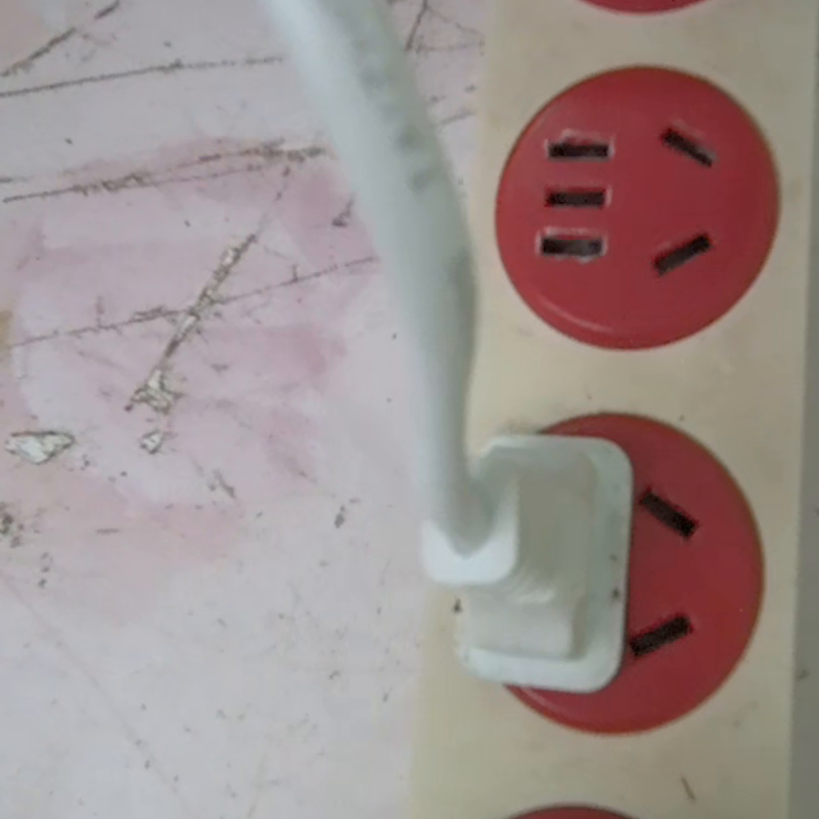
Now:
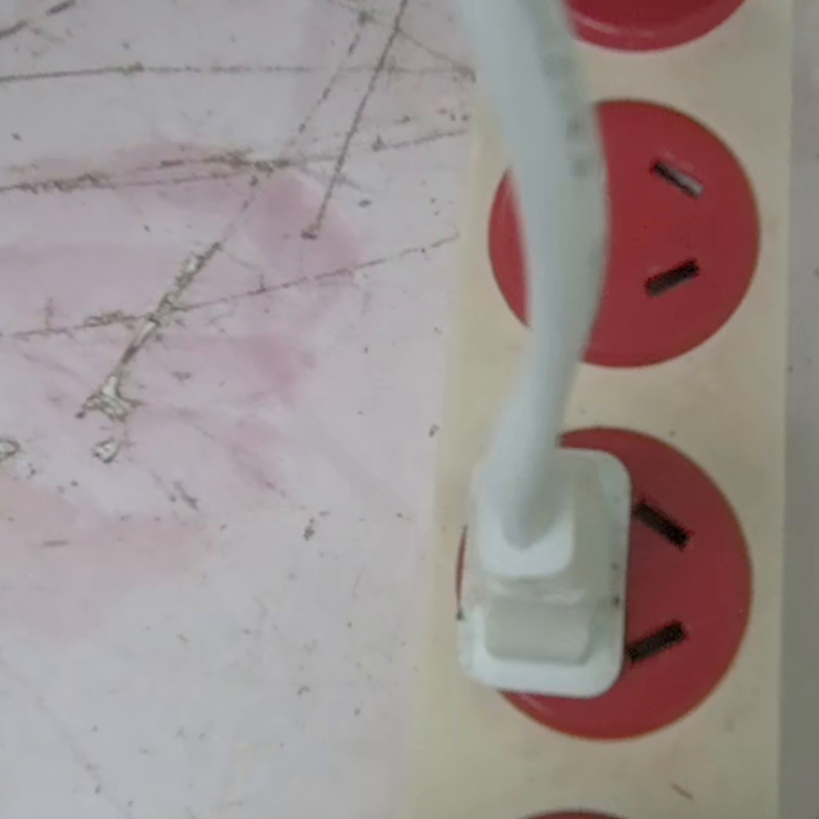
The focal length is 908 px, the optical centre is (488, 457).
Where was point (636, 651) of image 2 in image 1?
[638, 645]
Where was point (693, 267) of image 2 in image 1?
[704, 241]
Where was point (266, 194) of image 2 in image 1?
[298, 184]
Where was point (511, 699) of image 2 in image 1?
[514, 692]
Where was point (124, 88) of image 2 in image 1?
[166, 86]
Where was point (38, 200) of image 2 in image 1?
[89, 200]
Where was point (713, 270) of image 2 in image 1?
[726, 243]
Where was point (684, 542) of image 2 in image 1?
[691, 532]
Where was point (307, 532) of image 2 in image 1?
[338, 519]
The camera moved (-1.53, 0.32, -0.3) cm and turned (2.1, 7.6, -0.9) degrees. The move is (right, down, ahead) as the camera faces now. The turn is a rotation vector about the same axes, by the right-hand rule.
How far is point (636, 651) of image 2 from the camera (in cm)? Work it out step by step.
Match in image 1: (638, 645)
Lens distortion: small, but non-square pixels can throw off triangulation
Estimated depth ≈ 10.6 cm
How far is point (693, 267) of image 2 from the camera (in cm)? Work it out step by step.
Match in image 1: (704, 241)
Lens distortion: small, but non-square pixels can throw off triangulation
Estimated depth ≈ 11.9 cm
